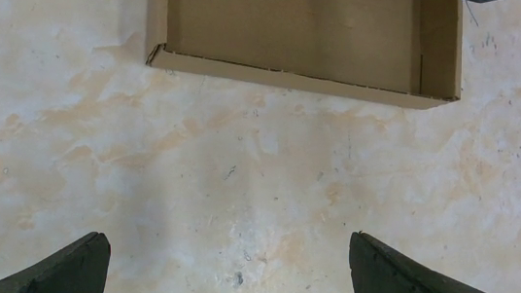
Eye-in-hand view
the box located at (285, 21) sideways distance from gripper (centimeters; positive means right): +3.6
